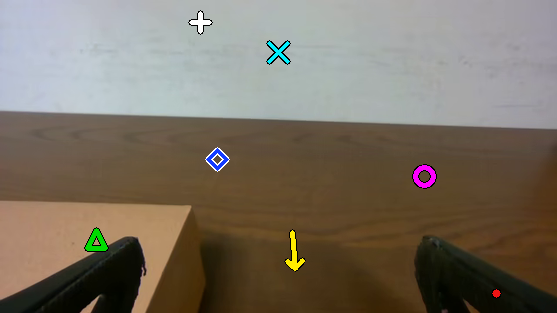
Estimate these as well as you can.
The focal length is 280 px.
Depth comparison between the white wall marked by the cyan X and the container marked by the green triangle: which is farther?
white wall
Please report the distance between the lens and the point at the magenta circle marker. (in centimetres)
43.5
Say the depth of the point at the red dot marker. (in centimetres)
6.2
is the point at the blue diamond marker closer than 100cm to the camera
Yes.
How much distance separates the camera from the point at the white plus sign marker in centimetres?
53.8
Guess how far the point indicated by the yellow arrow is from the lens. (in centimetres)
29.0
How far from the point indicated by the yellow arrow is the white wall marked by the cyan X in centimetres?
41.3
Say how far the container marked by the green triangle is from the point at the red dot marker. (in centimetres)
22.6
